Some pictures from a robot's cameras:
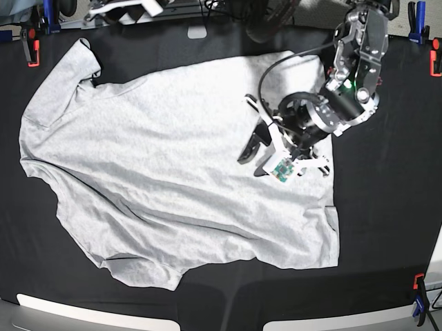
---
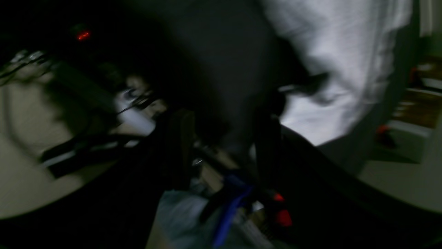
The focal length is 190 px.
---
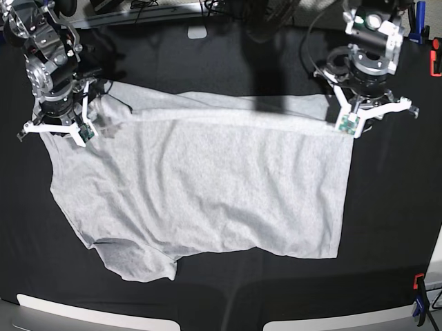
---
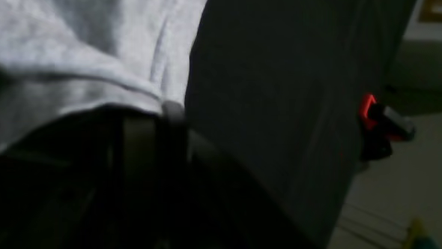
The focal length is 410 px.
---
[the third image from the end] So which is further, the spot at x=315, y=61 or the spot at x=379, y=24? spot at x=379, y=24
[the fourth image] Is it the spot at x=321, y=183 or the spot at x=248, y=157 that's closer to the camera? spot at x=248, y=157
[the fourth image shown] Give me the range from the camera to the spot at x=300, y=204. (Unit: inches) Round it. 17
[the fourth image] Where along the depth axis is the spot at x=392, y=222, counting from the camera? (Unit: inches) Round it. 86
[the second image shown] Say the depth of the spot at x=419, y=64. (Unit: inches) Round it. 21
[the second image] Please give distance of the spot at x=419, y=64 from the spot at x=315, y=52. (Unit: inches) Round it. 23
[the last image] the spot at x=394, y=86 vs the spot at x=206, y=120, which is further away spot at x=394, y=86
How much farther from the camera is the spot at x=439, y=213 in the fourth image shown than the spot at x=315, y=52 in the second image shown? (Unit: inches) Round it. 76
